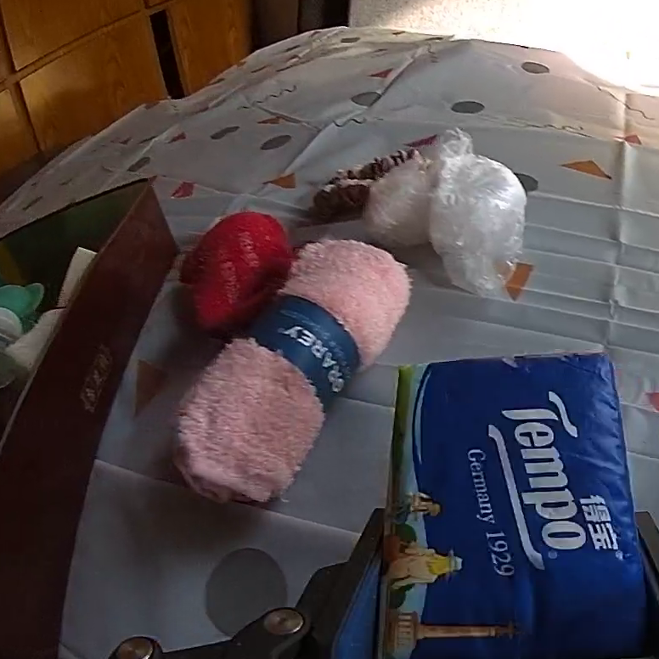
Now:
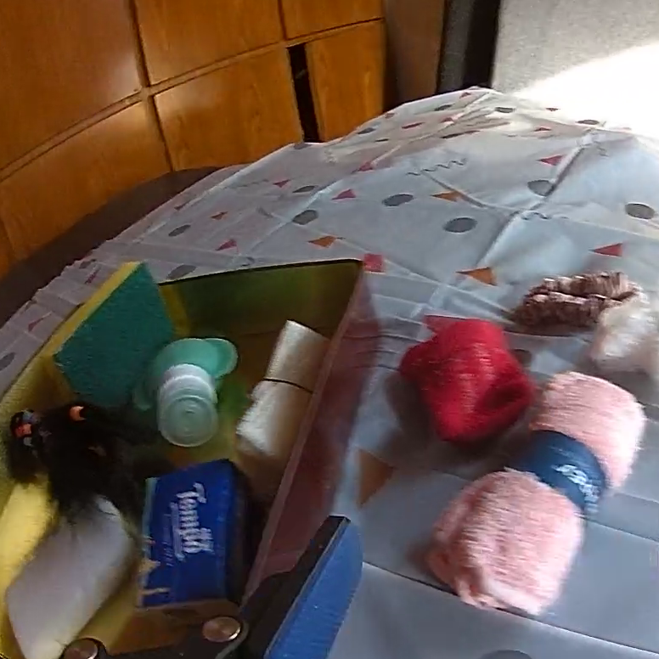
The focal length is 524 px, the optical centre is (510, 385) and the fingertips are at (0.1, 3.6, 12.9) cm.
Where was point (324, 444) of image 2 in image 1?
[88, 359]
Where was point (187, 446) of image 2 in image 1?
out of view
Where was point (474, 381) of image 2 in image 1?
[235, 269]
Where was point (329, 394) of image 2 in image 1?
[92, 308]
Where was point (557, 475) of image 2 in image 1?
[283, 339]
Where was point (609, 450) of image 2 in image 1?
[349, 309]
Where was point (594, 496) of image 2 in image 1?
[328, 360]
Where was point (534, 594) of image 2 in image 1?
[252, 473]
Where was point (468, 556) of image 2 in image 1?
[179, 434]
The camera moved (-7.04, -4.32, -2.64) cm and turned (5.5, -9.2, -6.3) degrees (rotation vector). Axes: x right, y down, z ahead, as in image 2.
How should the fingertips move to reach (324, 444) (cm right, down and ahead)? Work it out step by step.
In image 1: (88, 359)
Lens distortion: too large to triangulate
Depth ≈ 23.0 cm
Right of the camera ≈ -8.5 cm
Down from the camera ≈ 2.7 cm
From the fingertips = (right, down, depth) − fingertips = (-8.5, 2.7, 23.0) − (0.1, 3.6, 12.9) = (-8.6, -0.9, 10.1) cm
Would closing now pinch that exact spot? no
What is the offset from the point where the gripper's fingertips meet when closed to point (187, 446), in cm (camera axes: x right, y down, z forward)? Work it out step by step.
In image 1: out of view, so can't triangulate
Depth ≈ 25.5 cm
Right of the camera ≈ -18.3 cm
Down from the camera ≈ 3.5 cm
From the fingertips = (right, down, depth) − fingertips = (-18.3, 3.5, 25.5) − (0.1, 3.6, 12.9) = (-18.4, -0.1, 12.6) cm
Would closing now pinch that exact spot? no
